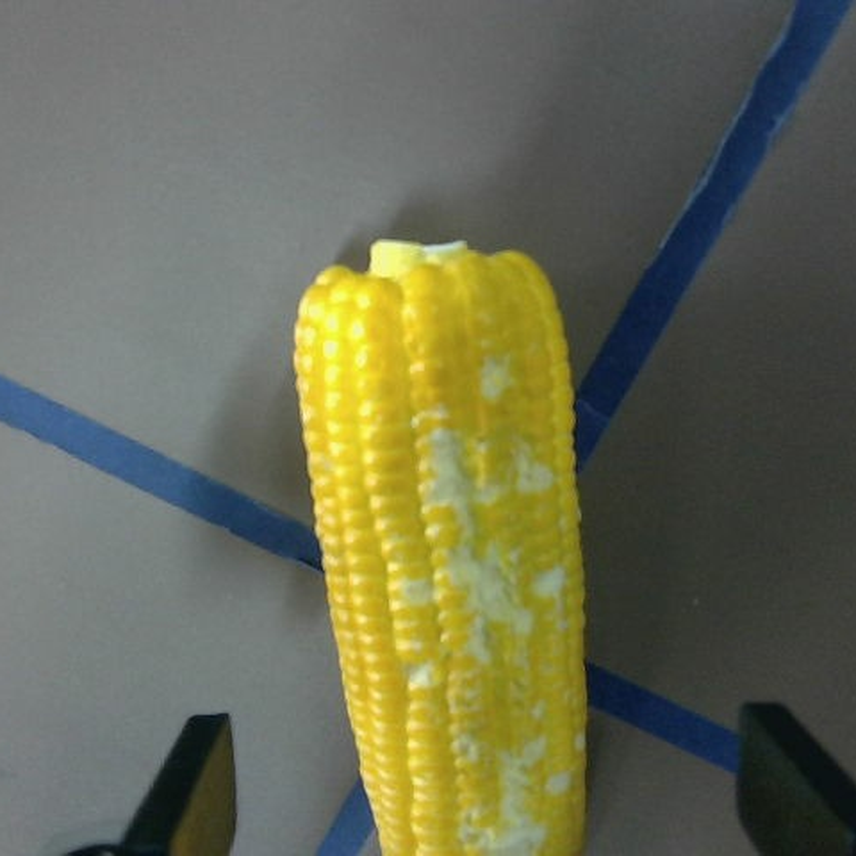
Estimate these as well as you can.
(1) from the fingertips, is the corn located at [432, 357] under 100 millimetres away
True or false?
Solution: True
